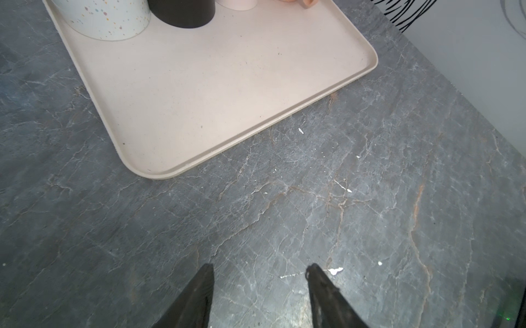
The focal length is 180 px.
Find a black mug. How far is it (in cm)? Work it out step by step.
Location: (187, 14)
Endpoints: (153, 14), (214, 14)
Size in the image = 214 - 153 = 61 px
True size ≈ 7.5 cm
Depth = focal length · true size / size in the image = 180 · 7.5 / 61 = 22.1 cm
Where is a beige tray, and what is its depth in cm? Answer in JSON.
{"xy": [187, 91], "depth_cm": 21.0}
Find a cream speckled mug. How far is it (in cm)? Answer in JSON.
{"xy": [105, 19], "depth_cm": 19.0}
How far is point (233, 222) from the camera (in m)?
0.179
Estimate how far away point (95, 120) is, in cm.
18.1
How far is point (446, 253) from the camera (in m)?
0.224
